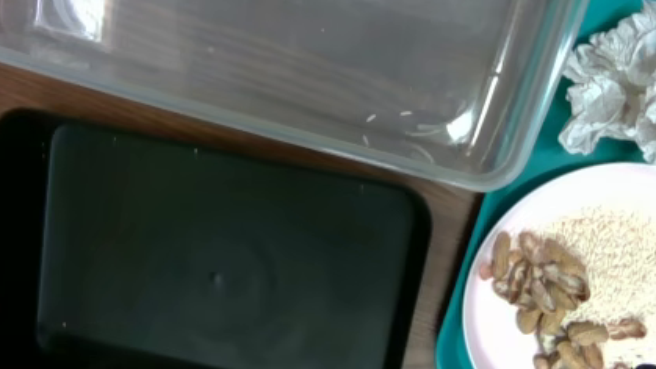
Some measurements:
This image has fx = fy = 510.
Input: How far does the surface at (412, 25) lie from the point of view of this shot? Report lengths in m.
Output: Estimated at 0.310 metres.
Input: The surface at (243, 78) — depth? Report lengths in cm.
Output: About 33.2 centimetres.
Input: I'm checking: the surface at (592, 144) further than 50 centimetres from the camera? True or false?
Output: False
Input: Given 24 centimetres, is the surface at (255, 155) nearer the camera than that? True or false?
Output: False
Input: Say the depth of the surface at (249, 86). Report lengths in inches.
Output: 13.1 inches, roughly.
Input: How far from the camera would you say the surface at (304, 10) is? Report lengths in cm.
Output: It's 32.0 centimetres away.
